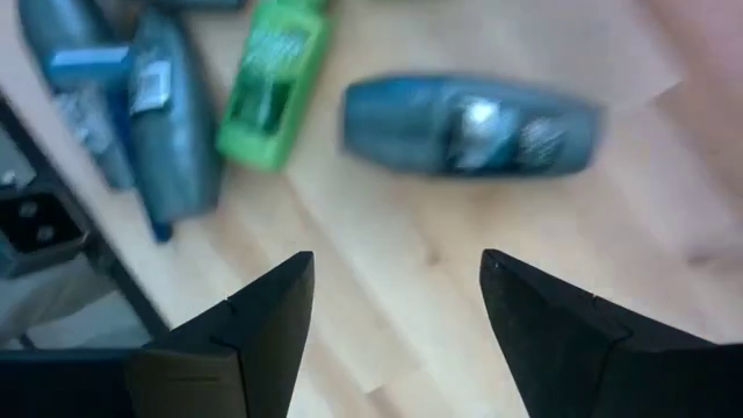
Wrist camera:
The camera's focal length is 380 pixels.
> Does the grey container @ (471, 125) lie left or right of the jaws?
right
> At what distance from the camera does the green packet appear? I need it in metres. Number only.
0.181
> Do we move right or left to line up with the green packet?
left
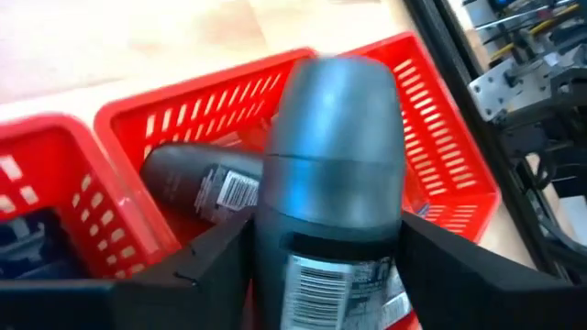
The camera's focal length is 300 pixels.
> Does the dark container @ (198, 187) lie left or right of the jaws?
left
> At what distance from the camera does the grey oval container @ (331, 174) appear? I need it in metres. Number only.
0.078
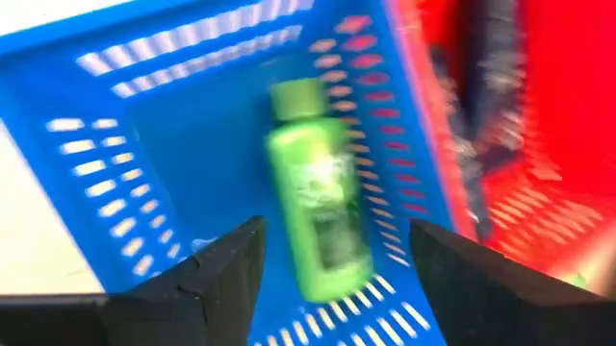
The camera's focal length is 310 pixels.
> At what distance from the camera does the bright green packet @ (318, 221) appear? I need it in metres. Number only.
0.130
